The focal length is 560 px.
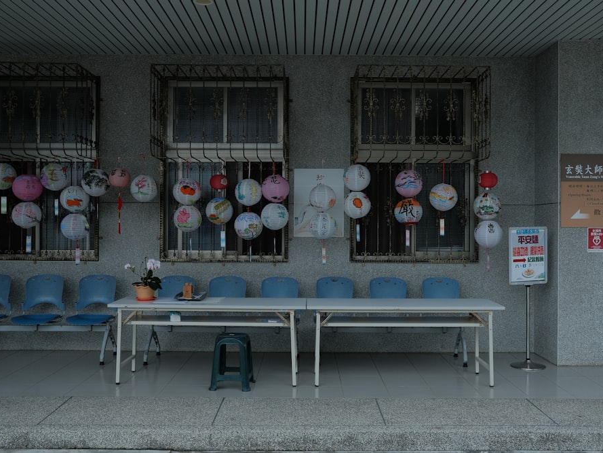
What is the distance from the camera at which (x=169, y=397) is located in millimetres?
4808

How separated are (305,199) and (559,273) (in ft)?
9.74

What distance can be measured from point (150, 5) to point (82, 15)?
31.0 inches

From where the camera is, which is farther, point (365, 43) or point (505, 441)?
point (365, 43)

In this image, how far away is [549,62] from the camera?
6.34m

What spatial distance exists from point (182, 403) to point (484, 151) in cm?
449

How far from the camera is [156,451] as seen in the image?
3.98 m

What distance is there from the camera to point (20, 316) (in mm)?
6310

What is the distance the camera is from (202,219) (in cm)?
691

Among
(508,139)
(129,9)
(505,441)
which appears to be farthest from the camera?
(508,139)

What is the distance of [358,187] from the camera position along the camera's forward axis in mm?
6085

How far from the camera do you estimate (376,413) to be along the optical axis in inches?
171

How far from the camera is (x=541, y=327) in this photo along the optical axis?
647 centimetres

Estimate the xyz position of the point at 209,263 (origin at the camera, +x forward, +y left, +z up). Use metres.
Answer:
(6.78, 1.10, -0.44)

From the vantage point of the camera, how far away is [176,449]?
403cm

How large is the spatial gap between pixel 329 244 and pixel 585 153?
3.00 metres

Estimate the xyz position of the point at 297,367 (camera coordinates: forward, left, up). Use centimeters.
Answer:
(586, 4, -147)

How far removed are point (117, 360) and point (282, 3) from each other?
3.70 m

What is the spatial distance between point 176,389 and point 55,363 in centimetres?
182

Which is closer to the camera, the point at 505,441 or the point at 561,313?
the point at 505,441

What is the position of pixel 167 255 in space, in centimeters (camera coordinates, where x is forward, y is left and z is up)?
(686, 162, -34)

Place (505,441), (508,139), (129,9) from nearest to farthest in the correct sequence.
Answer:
(505,441) → (129,9) → (508,139)

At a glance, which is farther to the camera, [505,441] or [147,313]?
[147,313]
